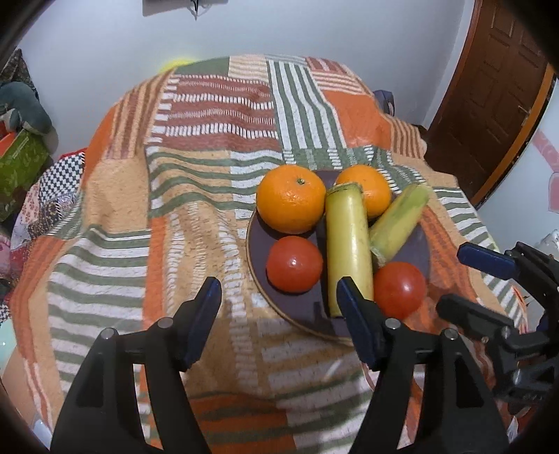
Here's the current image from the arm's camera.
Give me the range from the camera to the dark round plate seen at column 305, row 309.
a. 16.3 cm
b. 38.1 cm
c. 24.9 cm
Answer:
a. 16.3 cm
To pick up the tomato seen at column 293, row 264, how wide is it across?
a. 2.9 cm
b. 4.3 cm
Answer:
b. 4.3 cm
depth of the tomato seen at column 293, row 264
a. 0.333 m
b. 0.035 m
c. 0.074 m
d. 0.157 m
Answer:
d. 0.157 m
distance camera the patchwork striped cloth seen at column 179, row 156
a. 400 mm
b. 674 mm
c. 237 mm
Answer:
c. 237 mm
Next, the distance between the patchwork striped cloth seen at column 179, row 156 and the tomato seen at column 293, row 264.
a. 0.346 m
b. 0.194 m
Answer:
b. 0.194 m
